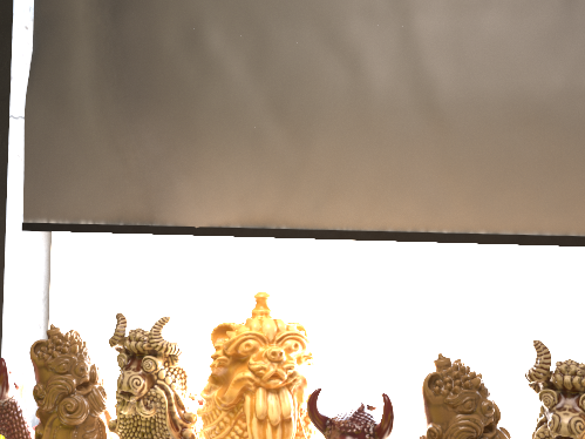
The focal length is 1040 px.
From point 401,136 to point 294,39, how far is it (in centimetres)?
47

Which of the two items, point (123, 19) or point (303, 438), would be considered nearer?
point (303, 438)

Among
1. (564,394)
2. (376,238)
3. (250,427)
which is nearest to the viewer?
(564,394)

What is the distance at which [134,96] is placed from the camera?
3411 millimetres

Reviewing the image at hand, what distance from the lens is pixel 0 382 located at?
110 inches

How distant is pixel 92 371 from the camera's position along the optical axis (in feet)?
9.19

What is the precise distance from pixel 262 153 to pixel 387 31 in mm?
540

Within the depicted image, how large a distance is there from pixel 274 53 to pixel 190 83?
0.98ft

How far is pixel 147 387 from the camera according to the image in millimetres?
2669

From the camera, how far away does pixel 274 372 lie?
248 centimetres

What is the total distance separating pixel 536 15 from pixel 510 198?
1.72ft

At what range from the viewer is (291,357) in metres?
2.53

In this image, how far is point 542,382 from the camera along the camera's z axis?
235 centimetres

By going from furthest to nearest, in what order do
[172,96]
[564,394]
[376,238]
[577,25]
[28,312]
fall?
[28,312]
[172,96]
[376,238]
[577,25]
[564,394]

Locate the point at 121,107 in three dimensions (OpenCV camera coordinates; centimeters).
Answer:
(-58, -38, 346)

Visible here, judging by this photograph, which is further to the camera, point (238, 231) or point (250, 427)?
point (238, 231)

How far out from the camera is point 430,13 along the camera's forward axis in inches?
121

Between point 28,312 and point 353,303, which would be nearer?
point 353,303

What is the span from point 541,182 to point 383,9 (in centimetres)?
69

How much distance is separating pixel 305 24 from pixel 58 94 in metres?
0.93

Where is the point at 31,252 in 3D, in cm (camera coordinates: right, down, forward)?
(-96, 12, 376)

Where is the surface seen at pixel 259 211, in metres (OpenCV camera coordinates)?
(-0.10, -0.02, 3.27)

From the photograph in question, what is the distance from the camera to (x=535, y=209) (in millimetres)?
2958
